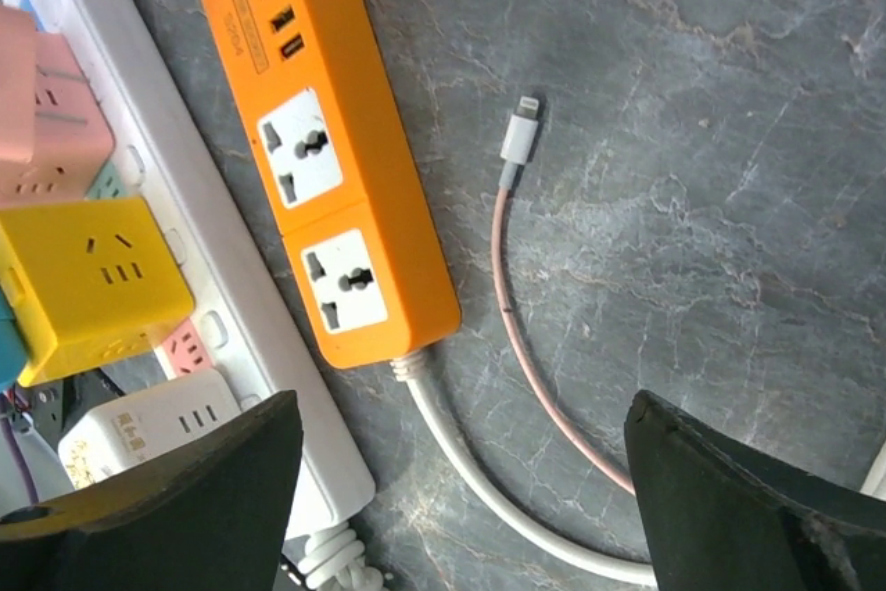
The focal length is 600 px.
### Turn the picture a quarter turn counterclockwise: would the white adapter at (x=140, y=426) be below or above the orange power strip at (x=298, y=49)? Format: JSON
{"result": "below"}

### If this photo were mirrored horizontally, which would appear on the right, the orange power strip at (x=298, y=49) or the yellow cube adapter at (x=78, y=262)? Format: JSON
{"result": "the yellow cube adapter"}

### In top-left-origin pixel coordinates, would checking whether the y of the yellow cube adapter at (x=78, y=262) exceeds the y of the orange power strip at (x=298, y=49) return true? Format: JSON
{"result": "yes"}

